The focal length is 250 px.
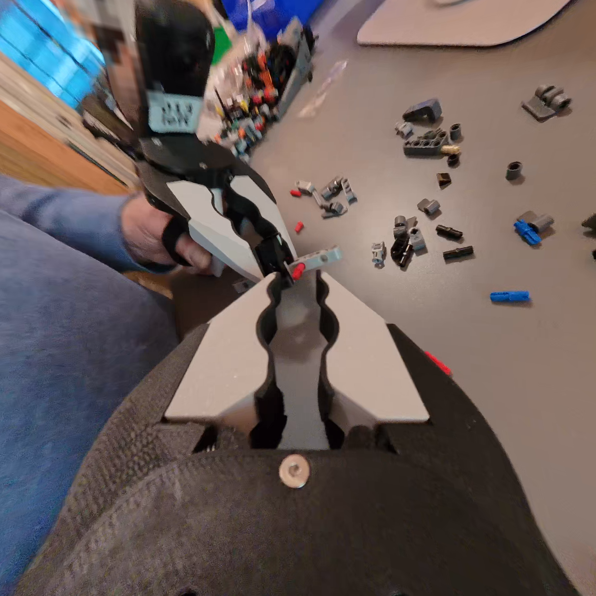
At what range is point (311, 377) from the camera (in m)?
0.180

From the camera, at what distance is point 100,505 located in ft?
0.156

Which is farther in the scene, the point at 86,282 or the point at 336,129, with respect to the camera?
the point at 336,129

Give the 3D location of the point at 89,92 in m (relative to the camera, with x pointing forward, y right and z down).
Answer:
(2.048, -1.705, -1.679)

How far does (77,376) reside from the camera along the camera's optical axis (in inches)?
6.83

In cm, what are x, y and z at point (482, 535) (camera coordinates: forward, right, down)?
(4.2, 3.1, 4.0)

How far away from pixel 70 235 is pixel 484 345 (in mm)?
370

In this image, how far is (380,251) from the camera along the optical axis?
182mm

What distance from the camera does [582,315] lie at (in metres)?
0.118

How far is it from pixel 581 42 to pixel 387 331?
25.6cm

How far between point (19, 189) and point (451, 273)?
40.5 centimetres

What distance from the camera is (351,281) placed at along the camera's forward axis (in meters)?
0.193

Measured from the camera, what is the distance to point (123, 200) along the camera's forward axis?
0.840 ft

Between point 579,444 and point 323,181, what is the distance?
9.89 inches

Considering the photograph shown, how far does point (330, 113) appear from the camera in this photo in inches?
11.59

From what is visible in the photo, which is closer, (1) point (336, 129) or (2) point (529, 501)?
(2) point (529, 501)

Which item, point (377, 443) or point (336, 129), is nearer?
point (377, 443)
